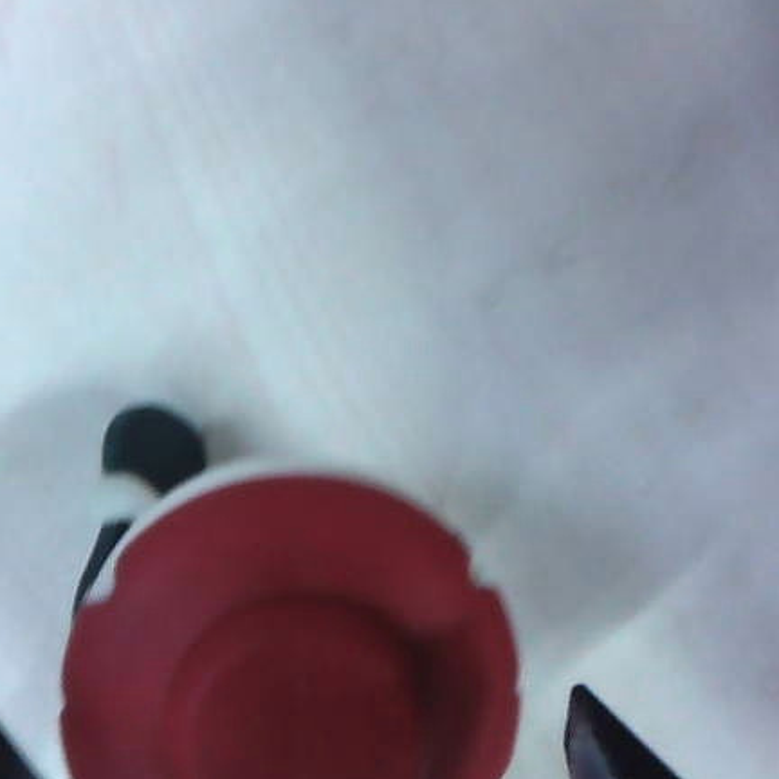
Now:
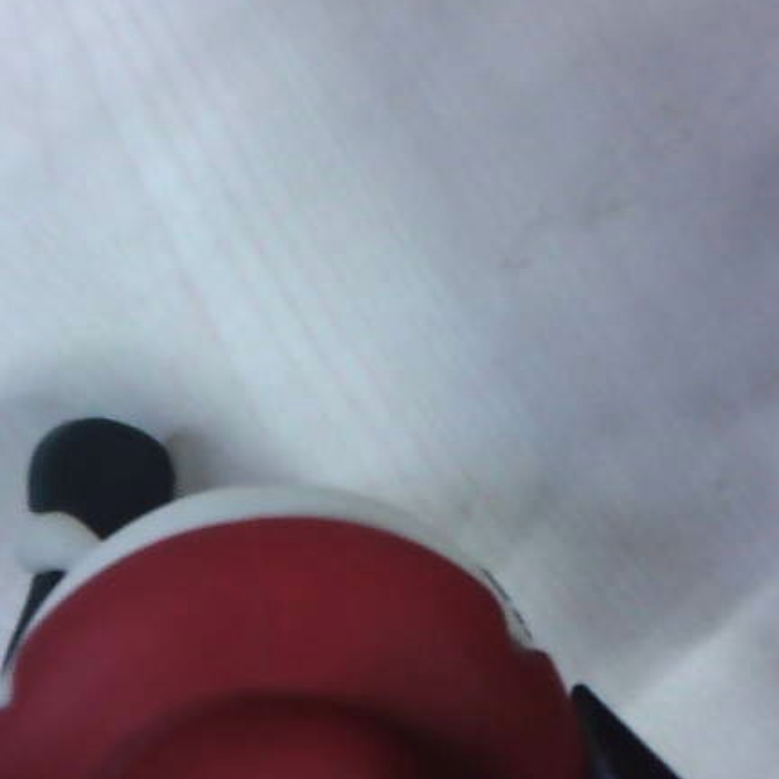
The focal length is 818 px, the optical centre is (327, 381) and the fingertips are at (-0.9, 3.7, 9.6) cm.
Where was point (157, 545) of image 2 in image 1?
[219, 490]
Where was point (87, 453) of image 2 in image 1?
[147, 429]
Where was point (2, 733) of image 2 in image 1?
[103, 619]
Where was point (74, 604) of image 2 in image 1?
[158, 529]
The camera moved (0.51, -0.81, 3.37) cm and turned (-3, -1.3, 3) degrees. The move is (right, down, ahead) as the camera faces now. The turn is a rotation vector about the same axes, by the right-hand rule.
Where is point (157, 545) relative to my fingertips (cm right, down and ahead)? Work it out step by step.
In image 1: (219, 490)
Lens distortion: small
Corrected for the turn = (219, 490) rotated by (3, 1.3, -3) degrees = (243, 451)
Shift in y = 451 - 545 = -94 px
Pixels from centre = 451 - 381 = 70 px
Depth = (focal length * move down - pixels from centre * move ahead) / shift = (818 * (-0.81) - 70 * 3.37) / (-94) = (-662.58 - 235.9) / (-94) = -898.48 / (-94) = 9.6 cm
Right of the camera = (x - centre x) * depth / focal length = (157 - 327) * 9.6 / 818 = -2.0 cm
Down from the camera = (y - centre y) * depth / focal length = (545 - 381) * 9.6 / 818 = 1.9 cm
Offset = (right, down, depth) - fingertips = (-2.0, 1.9, 9.6) - (-0.9, 3.7, 9.6) = (-1.1, -1.8, 0.0) cm
Between the fingers? maybe
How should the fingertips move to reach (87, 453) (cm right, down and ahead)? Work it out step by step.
In image 1: (147, 429)
Lens distortion: small
Corrected for the turn = (147, 429) rotated by (3, 1.3, -3) degrees = (168, 395)
Shift in x = 168 - 87 = 81 px
Pixels from centre = 168 - 327 = -159 px
Depth = (focal length * move right - pixels from centre * move ahead) / shift = (818 * 0.51 - (-159) * 3.37) / 81 = (417.18 - (-535.83)) / 81 = 953.01 / 81 = 11.8 cm
Right of the camera = (x - centre x) * depth / focal length = (87 - 327) * 11.8 / 818 = -3.5 cm
Down from the camera = (y - centre y) * depth / focal length = (453 - 381) * 11.8 / 818 = 1.0 cm
Offset = (right, down, depth) - fingertips = (-3.5, 1.0, 11.8) - (-0.9, 3.7, 9.6) = (-2.6, -2.7, 2.2) cm
Between the fingers? no
